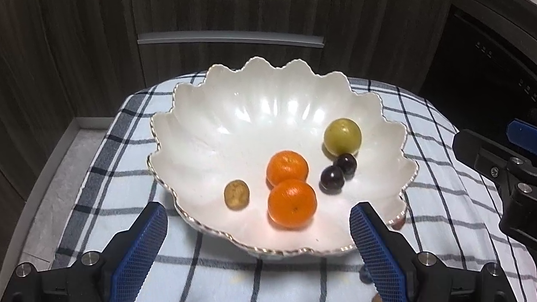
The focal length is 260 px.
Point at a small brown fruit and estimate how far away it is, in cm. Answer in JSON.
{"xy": [237, 194], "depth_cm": 24.9}
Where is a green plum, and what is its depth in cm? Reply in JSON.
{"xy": [342, 136], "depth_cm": 29.5}
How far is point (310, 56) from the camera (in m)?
0.793
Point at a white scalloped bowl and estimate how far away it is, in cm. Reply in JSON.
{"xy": [243, 116], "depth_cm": 35.9}
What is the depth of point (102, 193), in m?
0.257
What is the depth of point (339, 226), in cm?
24.5
